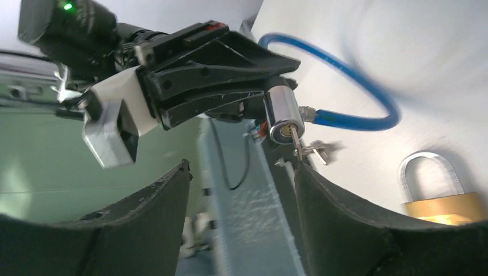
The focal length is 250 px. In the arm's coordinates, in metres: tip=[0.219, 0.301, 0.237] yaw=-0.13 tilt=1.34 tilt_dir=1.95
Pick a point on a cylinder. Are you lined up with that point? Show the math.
Cylinder: at (283, 116)
Where the gripper would land, going straight down: (445, 167)
Gap right in the picture ~ 0.003 m
Gap up in the picture ~ 0.033 m
Picture right, in the arm's axes = (cos(yaw), sin(yaw)) = (cos(-0.13), sin(-0.13)) = (0.992, -0.130)
Picture up, in the arm's axes = (-sin(yaw), cos(yaw)) = (0.130, 0.992)
Move = gap right * picture right + gap up * picture up = 0.003 * (0.992, -0.130) + 0.033 * (0.130, 0.992) = (0.007, 0.032) m
Target = tip + move = (0.219, 0.301) + (0.007, 0.032) = (0.226, 0.333) m
Distance to move = sqrt(0.007**2 + 0.032**2) = 0.033 m
Lined up (within 0.02 m)? 0.033 >= 0.02, so no
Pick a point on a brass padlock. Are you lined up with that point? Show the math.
Brass padlock: at (458, 209)
Where the gripper would land, going straight down: (445, 167)
Gap right in the picture ~ 0.013 m
Gap up in the picture ~ -0.039 m
Picture right, in the arm's axes = (cos(yaw), sin(yaw)) = (cos(-0.13), sin(-0.13)) = (0.992, -0.130)
Picture up, in the arm's axes = (-sin(yaw), cos(yaw)) = (0.130, 0.992)
Move = gap right * picture right + gap up * picture up = 0.013 * (0.992, -0.130) + (-0.039) * (0.130, 0.992) = (0.008, -0.040) m
Target = tip + move = (0.219, 0.301) + (0.008, -0.040) = (0.227, 0.261) m
Distance to move = sqrt(0.008**2 + (-0.040)**2) = 0.041 m
Lined up (within 0.02 m)? 0.041 >= 0.02, so no
